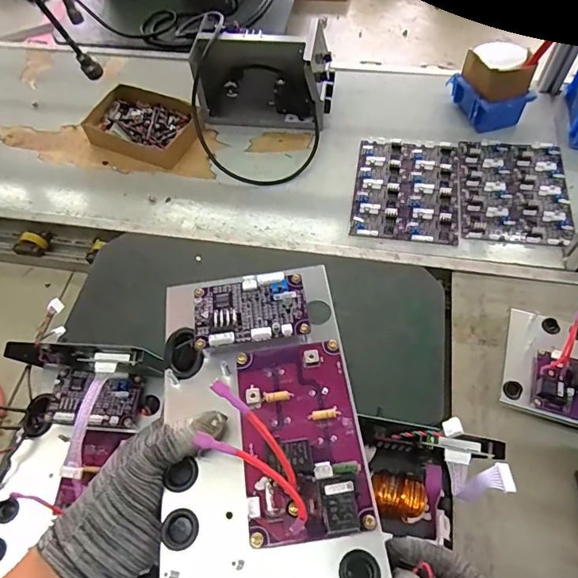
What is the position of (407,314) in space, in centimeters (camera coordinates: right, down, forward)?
(18.7, 4.0, 72.4)

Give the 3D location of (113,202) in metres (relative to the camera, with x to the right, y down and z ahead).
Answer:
(-0.336, -0.166, 0.884)

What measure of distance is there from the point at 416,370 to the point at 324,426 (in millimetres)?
385

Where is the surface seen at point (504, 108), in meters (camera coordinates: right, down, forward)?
(0.402, -0.336, 0.852)

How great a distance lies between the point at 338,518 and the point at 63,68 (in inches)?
47.28

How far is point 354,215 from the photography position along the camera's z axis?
2.699 feet

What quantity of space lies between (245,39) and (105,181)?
1.290 feet

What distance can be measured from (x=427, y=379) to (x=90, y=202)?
687 millimetres

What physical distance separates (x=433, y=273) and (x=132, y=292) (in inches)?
20.12

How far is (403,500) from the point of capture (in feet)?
1.601

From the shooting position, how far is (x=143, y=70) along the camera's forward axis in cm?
116.7

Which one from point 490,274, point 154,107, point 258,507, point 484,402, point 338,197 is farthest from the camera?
point 154,107

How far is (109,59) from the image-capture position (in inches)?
45.14

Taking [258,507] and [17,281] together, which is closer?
[258,507]

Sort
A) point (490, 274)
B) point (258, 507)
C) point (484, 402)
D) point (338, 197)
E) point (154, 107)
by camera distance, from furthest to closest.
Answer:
point (154, 107) → point (338, 197) → point (490, 274) → point (484, 402) → point (258, 507)

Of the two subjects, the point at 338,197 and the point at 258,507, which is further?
the point at 338,197

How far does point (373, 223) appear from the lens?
0.811m

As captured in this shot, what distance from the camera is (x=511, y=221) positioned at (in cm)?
79.3

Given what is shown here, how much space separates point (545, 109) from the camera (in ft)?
3.132

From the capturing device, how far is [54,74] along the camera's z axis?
110.6 centimetres

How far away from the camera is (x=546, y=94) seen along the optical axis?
0.976 m

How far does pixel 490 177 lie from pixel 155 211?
2.054 ft

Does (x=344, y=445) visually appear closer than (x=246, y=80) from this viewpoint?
Yes
